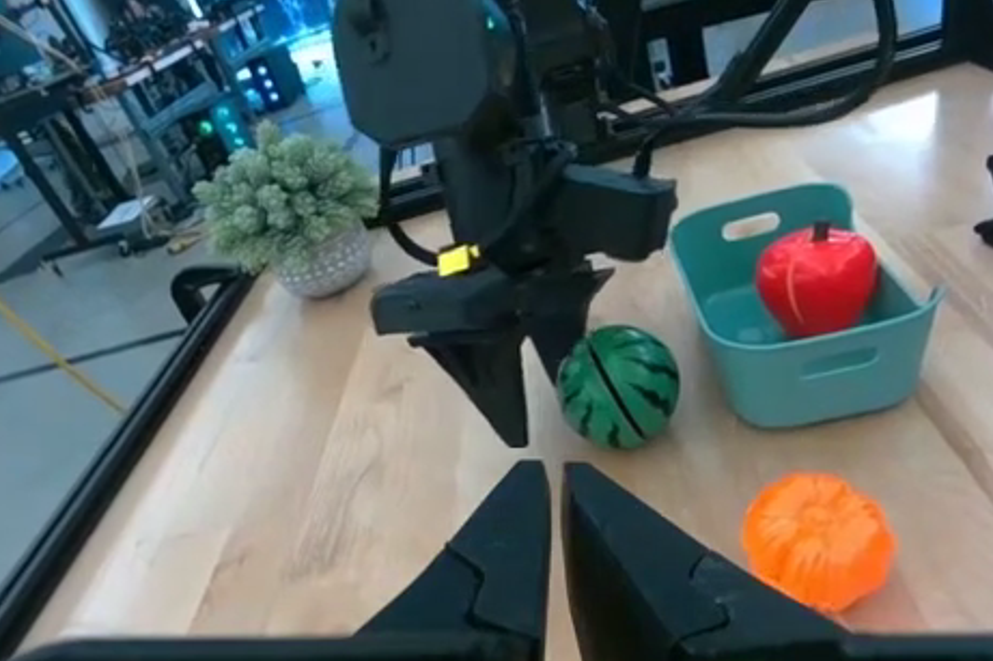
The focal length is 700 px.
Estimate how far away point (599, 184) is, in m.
0.32
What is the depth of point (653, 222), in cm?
31.6
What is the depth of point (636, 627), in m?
0.07
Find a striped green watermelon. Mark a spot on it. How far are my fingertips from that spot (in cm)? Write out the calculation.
Where the fingertips would meet: at (559, 498), depth ≈ 11.0 cm
Striped green watermelon: at (619, 386), depth ≈ 34.2 cm
Forward = object depth − fingertip depth = 34.2 − 11.0 = 23.2 cm
Right of the fingertips ≈ 5.1 cm
Down from the fingertips ≈ -1.4 cm
Total distance = √(forward² + right² + down²) = √(23.2² + 5.1² + (-1.4)²) = 23.8 cm
